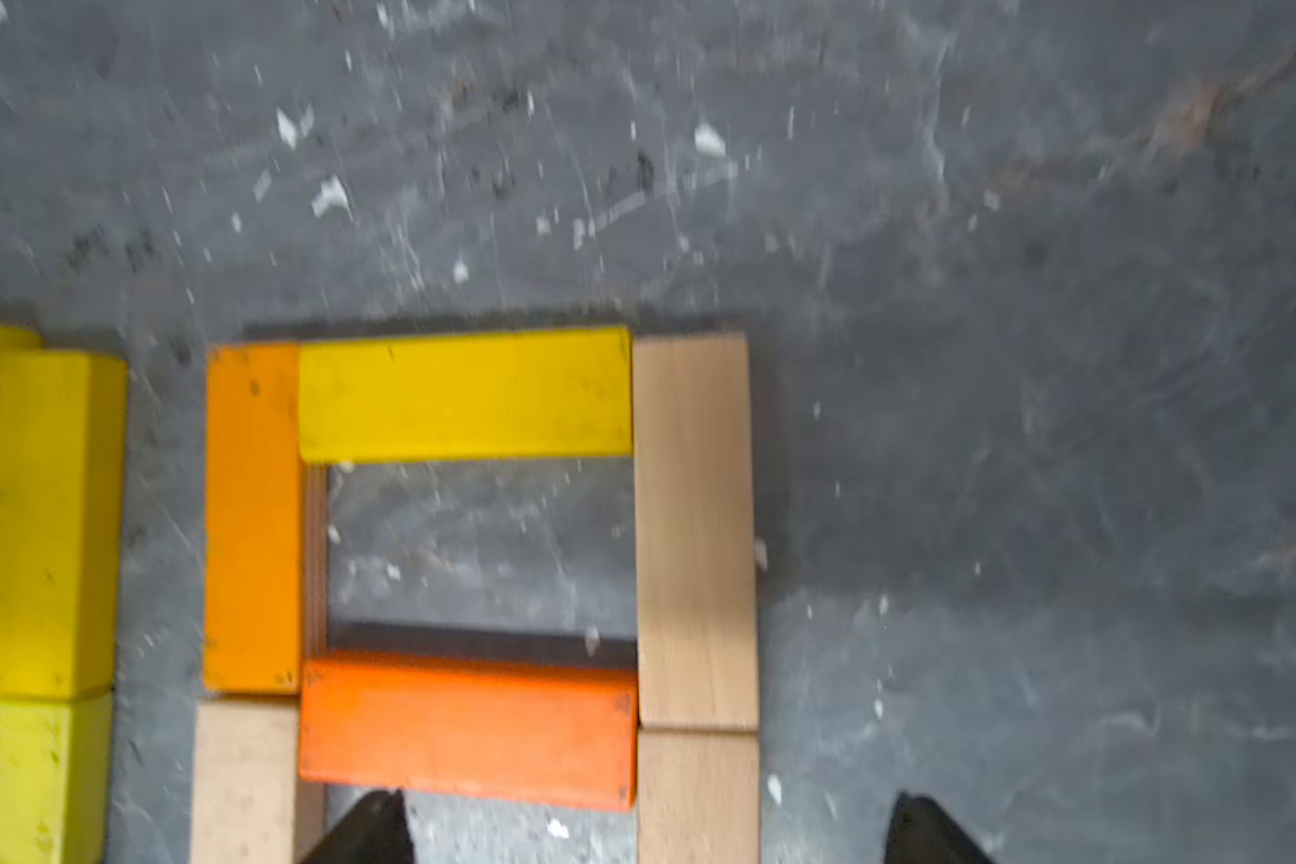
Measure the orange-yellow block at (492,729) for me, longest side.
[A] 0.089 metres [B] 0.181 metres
[A]
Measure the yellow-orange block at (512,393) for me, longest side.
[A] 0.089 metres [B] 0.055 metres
[A]
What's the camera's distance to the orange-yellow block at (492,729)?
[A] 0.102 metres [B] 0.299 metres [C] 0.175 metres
[C]
